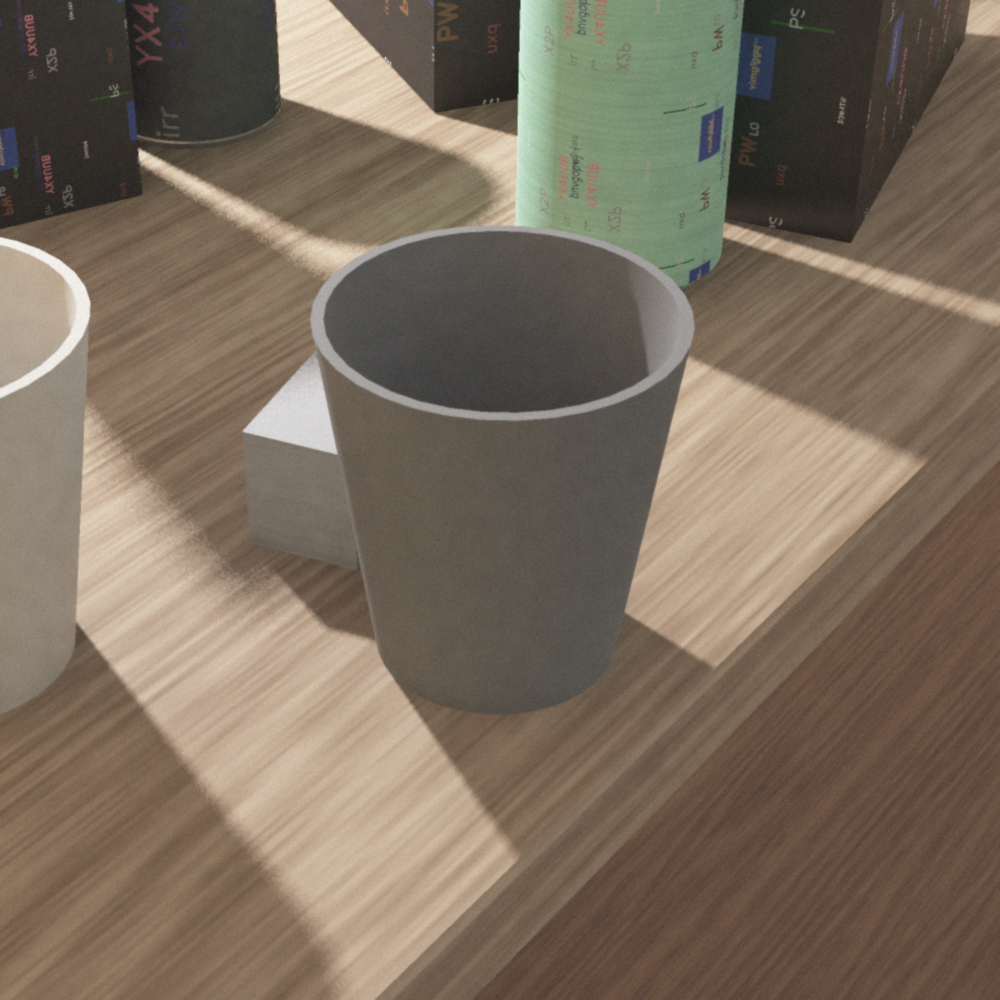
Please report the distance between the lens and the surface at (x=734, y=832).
~65.3in.

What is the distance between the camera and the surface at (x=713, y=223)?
~26.5in.

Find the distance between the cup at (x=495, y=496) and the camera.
~18.1in.

